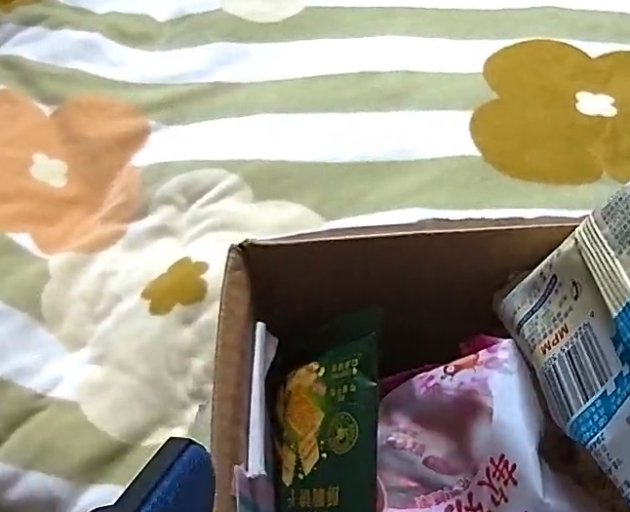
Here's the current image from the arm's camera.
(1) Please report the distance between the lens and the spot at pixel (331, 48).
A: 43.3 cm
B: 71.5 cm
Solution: B
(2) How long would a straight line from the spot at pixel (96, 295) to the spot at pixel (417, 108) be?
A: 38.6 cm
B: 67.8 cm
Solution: A
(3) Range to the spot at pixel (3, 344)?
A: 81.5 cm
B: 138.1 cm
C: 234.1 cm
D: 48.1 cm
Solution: D
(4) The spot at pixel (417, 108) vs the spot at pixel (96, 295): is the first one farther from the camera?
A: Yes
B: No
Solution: A
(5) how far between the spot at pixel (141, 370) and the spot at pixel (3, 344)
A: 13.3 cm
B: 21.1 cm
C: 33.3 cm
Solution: A
